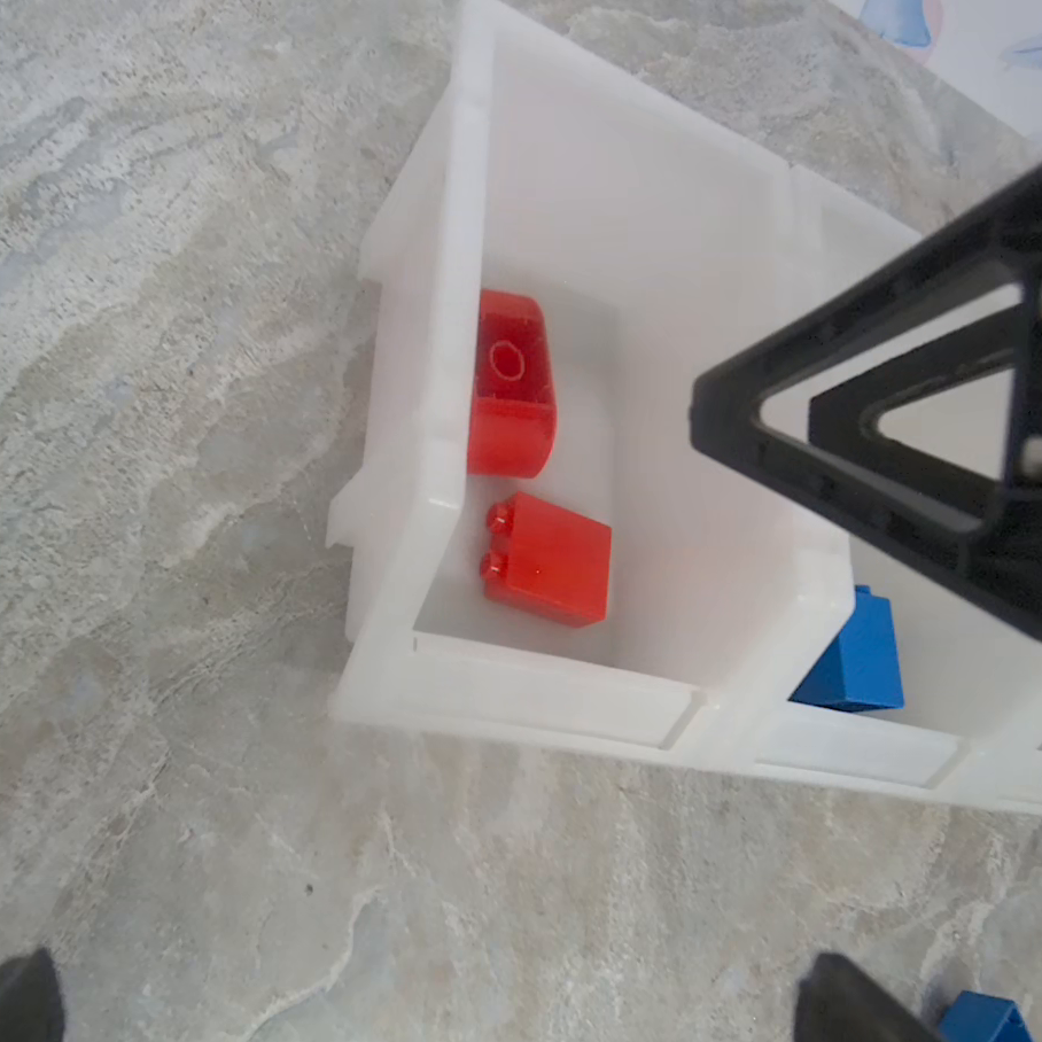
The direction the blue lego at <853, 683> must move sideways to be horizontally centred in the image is left.
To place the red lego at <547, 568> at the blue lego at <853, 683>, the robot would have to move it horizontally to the right in the image.
